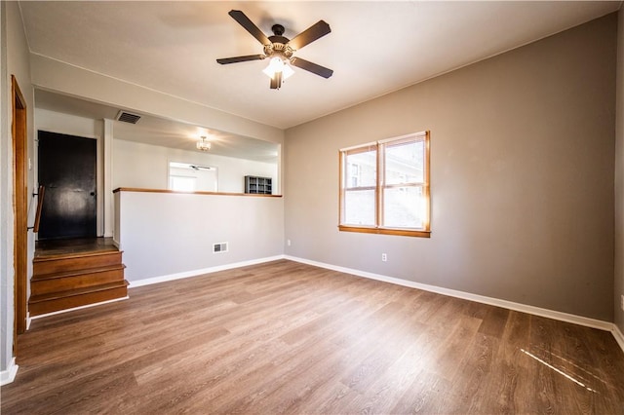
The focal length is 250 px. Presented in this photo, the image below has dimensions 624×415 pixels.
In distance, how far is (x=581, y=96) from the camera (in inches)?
92.0

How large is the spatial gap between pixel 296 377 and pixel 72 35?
3.75m

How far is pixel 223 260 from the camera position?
443 cm

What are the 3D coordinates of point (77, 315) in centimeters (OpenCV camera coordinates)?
(-241, 111, 255)

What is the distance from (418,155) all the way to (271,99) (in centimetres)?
238

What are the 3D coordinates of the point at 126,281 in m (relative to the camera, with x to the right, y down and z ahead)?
(-2.36, 0.94, 3.16)

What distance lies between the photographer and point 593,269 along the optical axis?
90.0 inches

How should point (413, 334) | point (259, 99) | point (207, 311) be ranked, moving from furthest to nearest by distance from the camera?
point (259, 99) → point (207, 311) → point (413, 334)

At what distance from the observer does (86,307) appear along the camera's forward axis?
9.02ft

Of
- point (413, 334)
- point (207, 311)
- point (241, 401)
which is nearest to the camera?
point (241, 401)

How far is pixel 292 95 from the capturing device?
3781 millimetres

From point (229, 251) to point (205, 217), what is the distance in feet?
2.51

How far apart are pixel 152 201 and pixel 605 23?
544 centimetres

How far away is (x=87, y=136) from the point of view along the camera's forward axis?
15.0 feet

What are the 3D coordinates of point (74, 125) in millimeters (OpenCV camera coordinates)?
(-4254, -1476, 4445)

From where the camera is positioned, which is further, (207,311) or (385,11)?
(207,311)

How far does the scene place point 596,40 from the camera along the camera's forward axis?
89.7 inches

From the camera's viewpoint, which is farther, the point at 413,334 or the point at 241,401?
the point at 413,334

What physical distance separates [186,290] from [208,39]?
2.99 m

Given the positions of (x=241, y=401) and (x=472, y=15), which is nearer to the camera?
(x=241, y=401)

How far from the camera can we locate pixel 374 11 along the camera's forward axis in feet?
7.10

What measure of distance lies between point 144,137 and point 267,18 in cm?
468

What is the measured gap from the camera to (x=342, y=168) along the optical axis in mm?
4305
